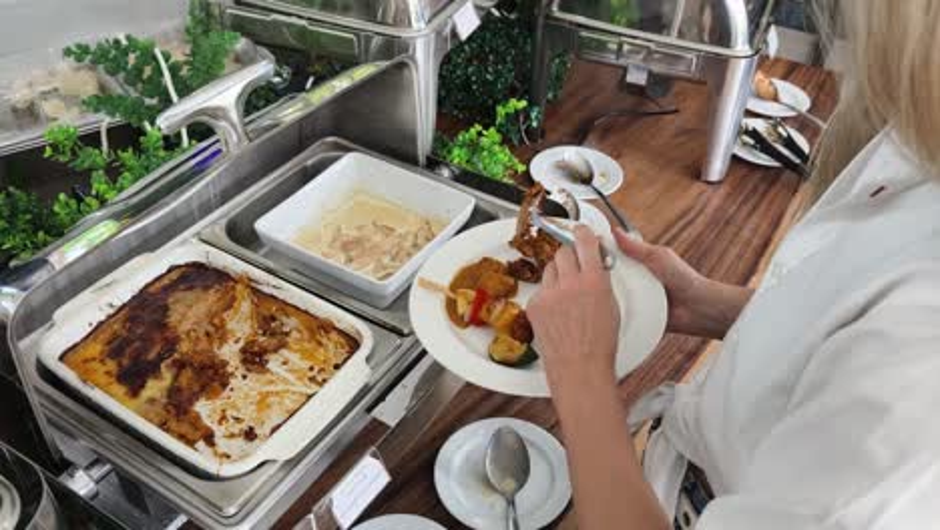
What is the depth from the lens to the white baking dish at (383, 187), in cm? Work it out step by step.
Opposite edges: (254, 227), (475, 199)
True size across the view ≈ 32.7 cm
Size in the image = √((475 − 254)² + (227 − 199)²) = 223 px
Focal length ≈ 750 px
Distance = focal length × true size ÷ size in the image = 750 × 32.7 ÷ 223 = 110.0 cm
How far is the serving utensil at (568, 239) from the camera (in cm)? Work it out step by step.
Opposite edges: (529, 216), (614, 260)
True size across the view ≈ 12.7 cm
Size in the image = √((614 − 529)² + (260 − 216)²) = 96 px
Distance = focal length × true size ÷ size in the image = 750 × 12.7 ÷ 96 = 99.2 cm
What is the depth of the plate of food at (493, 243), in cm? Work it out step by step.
Opposite edges: (407, 301), (666, 301)
True size across the view ≈ 32.0 cm
Size in the image = 666 − 407 = 259 px
Distance = focal length × true size ÷ size in the image = 750 × 32.0 ÷ 259 = 92.7 cm
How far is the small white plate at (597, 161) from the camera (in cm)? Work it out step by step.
Opposite edges: (531, 159), (623, 182)
True size across the view ≈ 19.3 cm
Size in the image = √((623 − 531)² + (182 − 159)²) = 95 px
Distance = focal length × true size ÷ size in the image = 750 × 19.3 ÷ 95 = 152.4 cm
